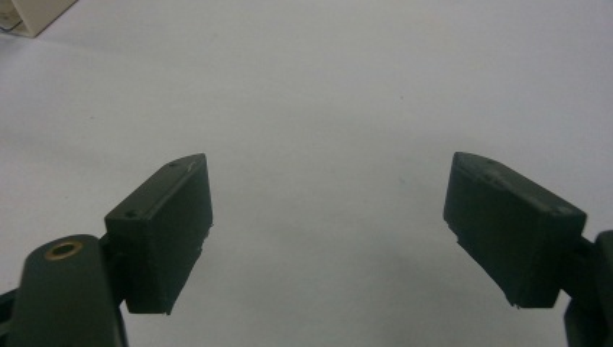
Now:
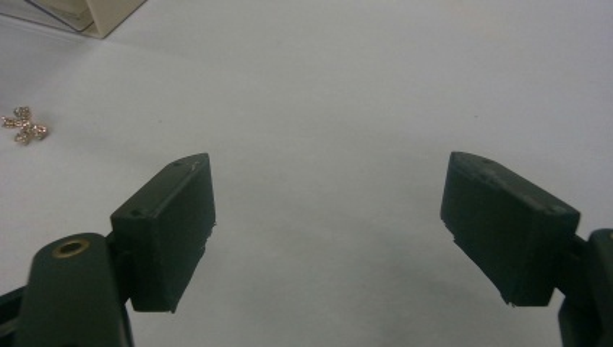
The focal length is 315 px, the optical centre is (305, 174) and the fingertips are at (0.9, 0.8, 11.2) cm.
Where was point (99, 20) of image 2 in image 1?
[28, 20]
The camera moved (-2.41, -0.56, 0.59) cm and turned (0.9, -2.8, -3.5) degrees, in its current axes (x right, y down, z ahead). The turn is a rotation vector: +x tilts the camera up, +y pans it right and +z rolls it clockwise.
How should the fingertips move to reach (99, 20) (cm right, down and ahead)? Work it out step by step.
In image 1: (28, 20)
Lens distortion: small
Without the rotation = (28, 20) rotated by (-0.9, 2.8, 3.5) degrees = (65, 17)
Parallax in x = 65 − 99 = -34 px
Pixels from centre = 65 − 305 = -240 px
Depth = (focal length × move right − pixels from centre × move ahead) ÷ parallax = (315 × (-2.41) − (-240) × 0.59) ÷ (-34) = (-759.15 − (-141.6)) ÷ (-34) = -617.55 ÷ (-34) = 18.2 cm
Right of the camera ≈ -12.1 cm
Down from the camera ≈ -8.9 cm
Offset = (right, down, depth) − fingertips = (-12.1, -8.9, 18.2) − (0.9, 0.8, 11.2) = (-13.0, -9.7, 7.0) cm
Between the fingers? no
